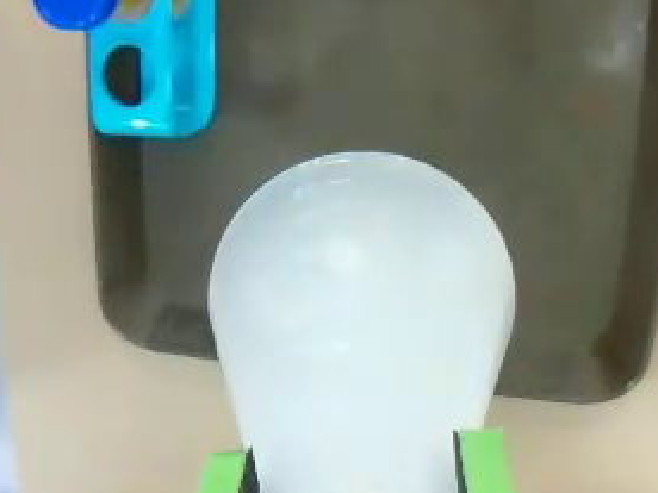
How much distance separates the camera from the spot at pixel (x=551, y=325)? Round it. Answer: The depth is 17 in.
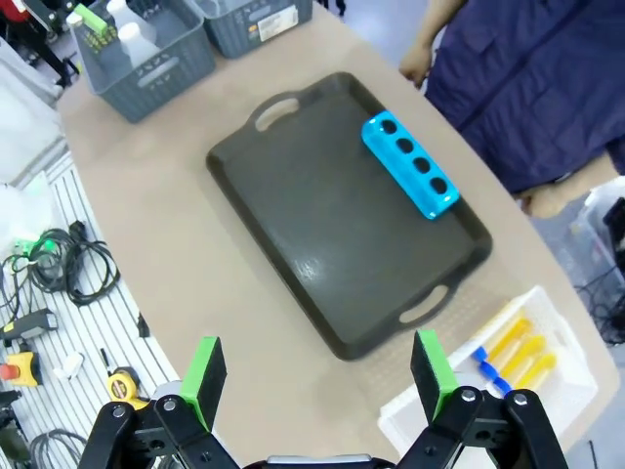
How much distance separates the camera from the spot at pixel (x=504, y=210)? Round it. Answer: The depth is 20 in.
